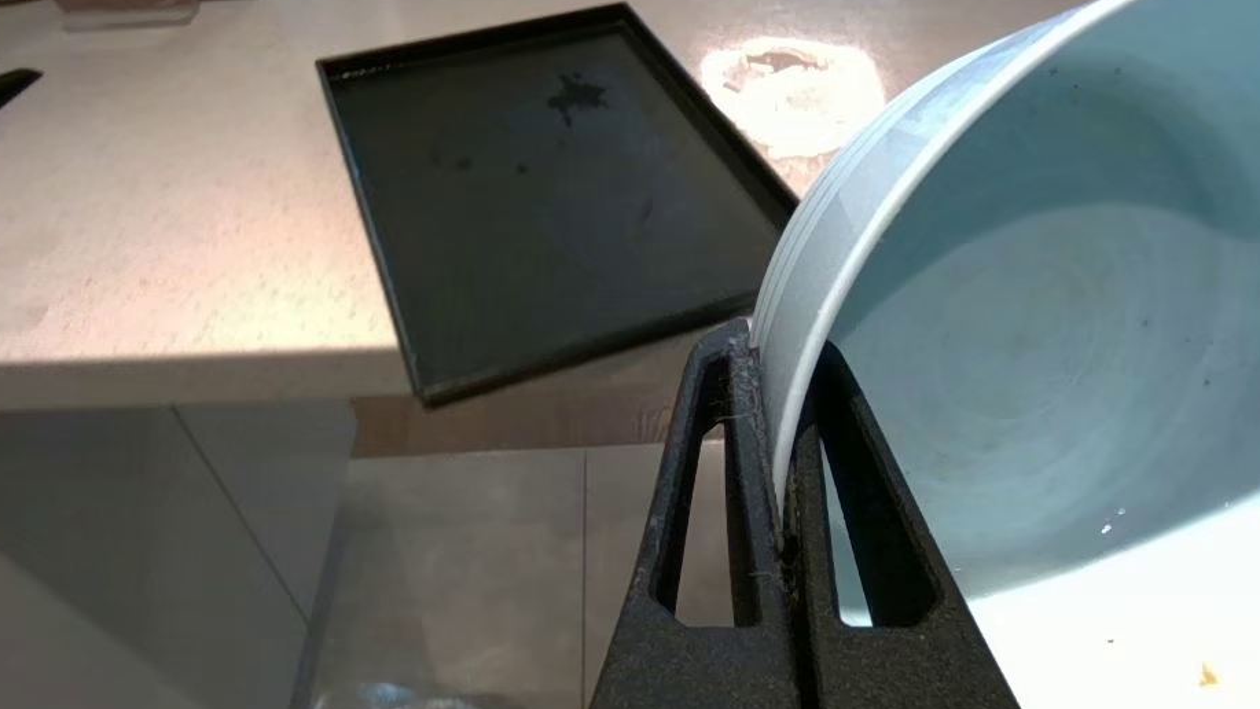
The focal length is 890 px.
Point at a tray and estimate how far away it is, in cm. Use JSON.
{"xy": [572, 202], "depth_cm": 54.9}
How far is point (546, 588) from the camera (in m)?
1.325
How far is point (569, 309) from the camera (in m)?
0.481
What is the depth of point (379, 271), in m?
0.487
